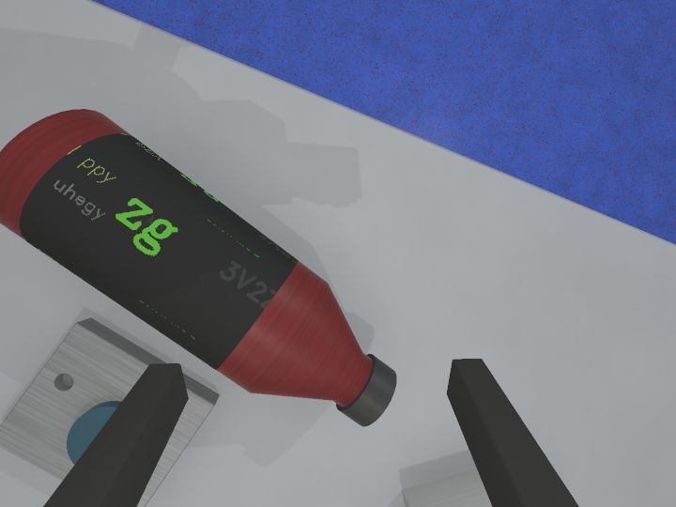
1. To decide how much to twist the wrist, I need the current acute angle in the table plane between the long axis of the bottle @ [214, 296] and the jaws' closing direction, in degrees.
38°
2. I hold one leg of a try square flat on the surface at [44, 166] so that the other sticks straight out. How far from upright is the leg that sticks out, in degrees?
8°
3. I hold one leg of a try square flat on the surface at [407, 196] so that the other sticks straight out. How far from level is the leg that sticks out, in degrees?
90°
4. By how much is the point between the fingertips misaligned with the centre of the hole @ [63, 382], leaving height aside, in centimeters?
12 centimetres
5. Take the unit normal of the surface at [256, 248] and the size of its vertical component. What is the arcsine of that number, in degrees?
37°
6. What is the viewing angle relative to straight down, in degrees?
8°
